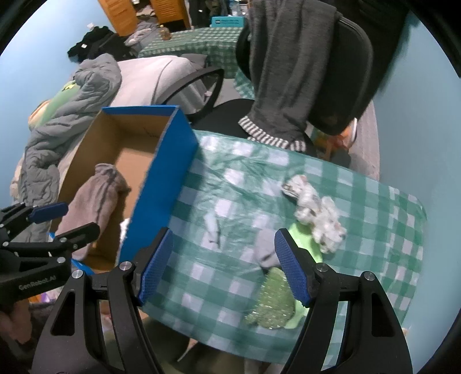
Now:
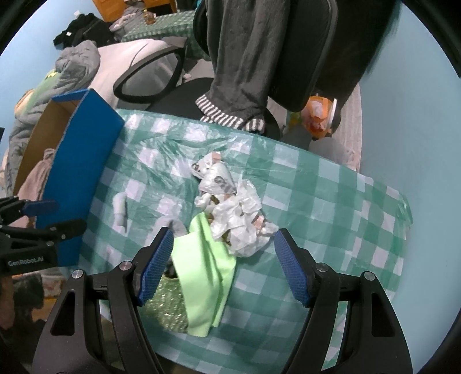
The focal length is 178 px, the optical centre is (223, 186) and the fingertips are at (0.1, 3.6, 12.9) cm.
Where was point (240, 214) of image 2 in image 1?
[330, 221]
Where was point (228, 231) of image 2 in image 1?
[323, 234]
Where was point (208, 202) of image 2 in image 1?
[308, 215]
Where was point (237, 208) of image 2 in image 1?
[327, 217]
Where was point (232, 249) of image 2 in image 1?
[324, 247]
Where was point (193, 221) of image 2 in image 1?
[290, 231]
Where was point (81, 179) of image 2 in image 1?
[164, 199]
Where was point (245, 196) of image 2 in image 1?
[330, 208]
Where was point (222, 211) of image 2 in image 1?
[320, 220]
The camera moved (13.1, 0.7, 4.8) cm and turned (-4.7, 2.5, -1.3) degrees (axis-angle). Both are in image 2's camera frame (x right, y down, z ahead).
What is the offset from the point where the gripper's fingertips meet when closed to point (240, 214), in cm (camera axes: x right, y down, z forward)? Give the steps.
Same point in image 1: (330, 221)
Lens distortion: too large to triangulate
Depth by eye ≈ 19.1 cm
Right of the camera = (x - centre x) · depth / focal length = (240 - 223) · 19.1 / 178 = 1.8 cm
Down from the camera = (y - centre y) · depth / focal length = (214 - 186) · 19.1 / 178 = 3.0 cm
Offset = (right, down, depth) - fingertips = (1.8, 3.0, 19.1) - (0.1, 3.6, 12.9) = (1.7, -0.6, 6.2) cm
Would the fingertips close on that exact spot? no
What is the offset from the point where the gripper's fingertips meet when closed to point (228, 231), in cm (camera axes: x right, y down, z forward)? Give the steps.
Same point in image 1: (323, 234)
Lens distortion: too large to triangulate
Depth by eye ≈ 18.8 cm
Right of the camera = (x - centre x) · depth / focal length = (228 - 223) · 18.8 / 178 = 0.5 cm
Down from the camera = (y - centre y) · depth / focal length = (231 - 186) · 18.8 / 178 = 4.8 cm
Offset = (right, down, depth) - fingertips = (0.5, 4.8, 18.8) - (0.1, 3.6, 12.9) = (0.4, 1.2, 5.9) cm
Would the fingertips close on that exact spot? no
